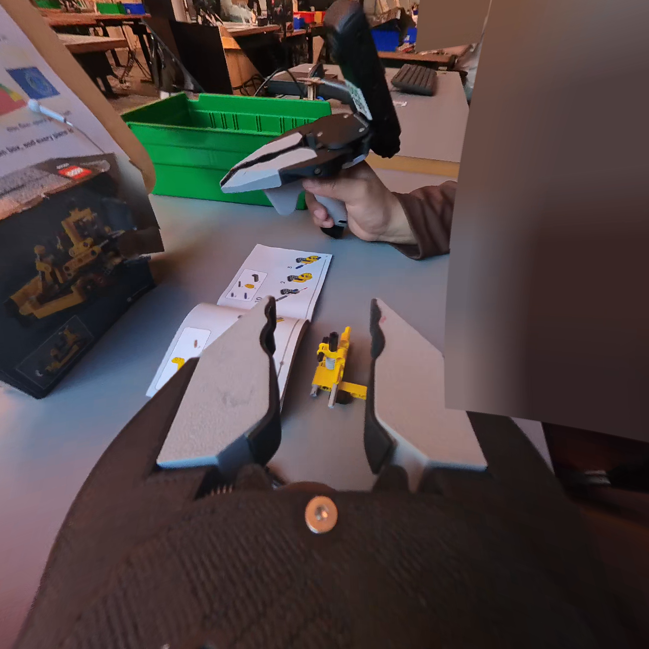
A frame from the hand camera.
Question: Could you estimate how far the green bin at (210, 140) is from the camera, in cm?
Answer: It's roughly 36.9 cm from the lens.

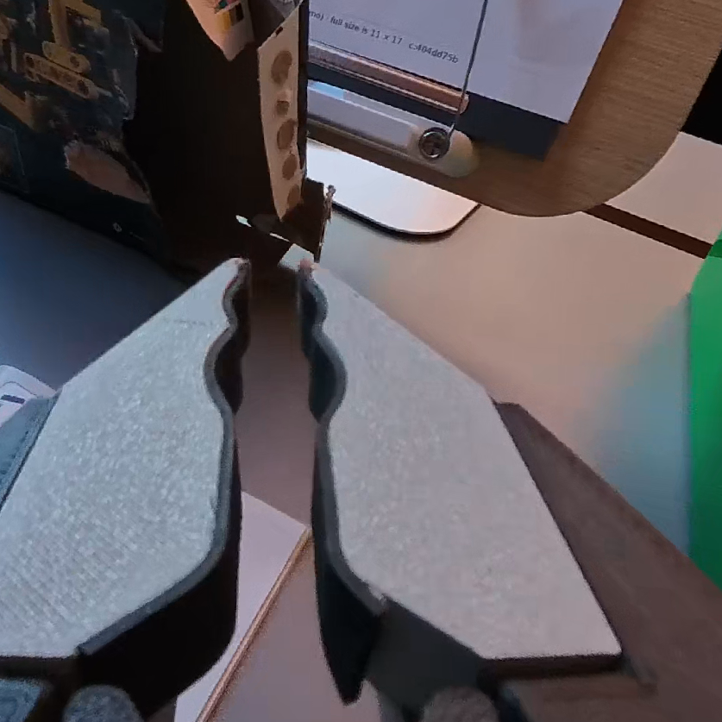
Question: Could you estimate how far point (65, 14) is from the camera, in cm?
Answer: It's roughly 21.9 cm from the lens.

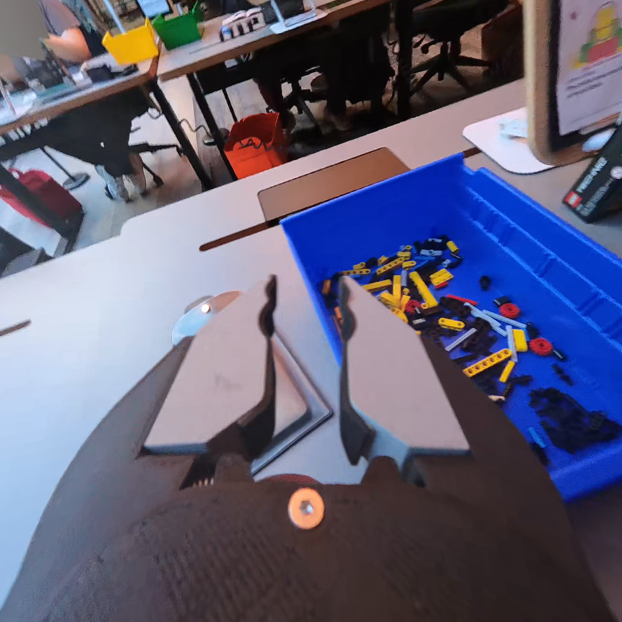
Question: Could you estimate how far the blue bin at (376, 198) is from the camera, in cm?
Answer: It's roughly 32.1 cm from the lens.

